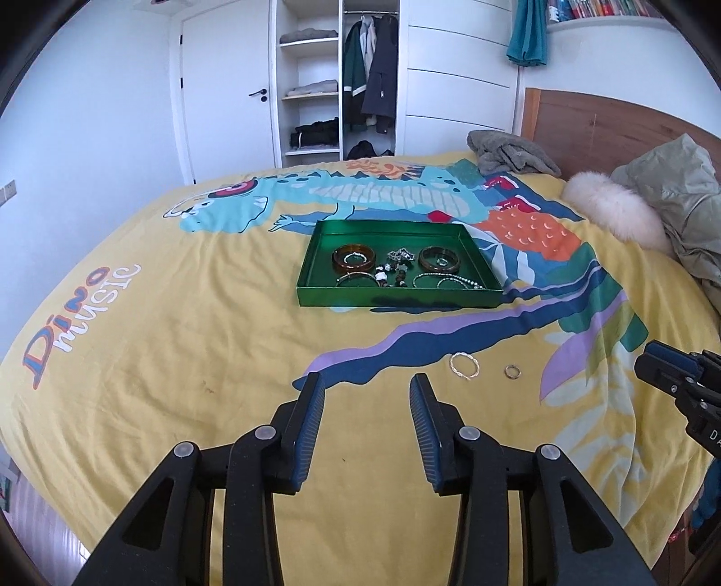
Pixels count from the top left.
1. Tell me the distance between the camera and point (296, 132).
1.605 m
2. Need depth of point (437, 149) from the camera.
1.438 m
3. Measured from the camera, is point (335, 111) farther than point (256, 372)? Yes or no?
Yes
4. Given point (412, 469) and point (448, 241), return the one farther from the camera.
Point (448, 241)
5. How far does the camera sit from point (464, 299)?
0.387 m
